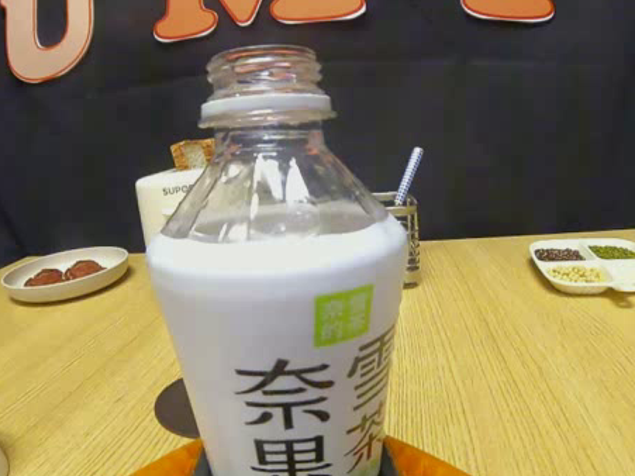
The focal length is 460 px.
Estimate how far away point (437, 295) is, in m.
0.429
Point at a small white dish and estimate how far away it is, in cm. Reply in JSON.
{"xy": [20, 295], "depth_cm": 48.4}
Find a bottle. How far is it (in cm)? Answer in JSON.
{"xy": [276, 252], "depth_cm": 8.0}
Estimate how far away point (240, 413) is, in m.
0.093
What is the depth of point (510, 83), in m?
0.548
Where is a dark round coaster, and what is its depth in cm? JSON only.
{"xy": [176, 418], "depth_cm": 26.7}
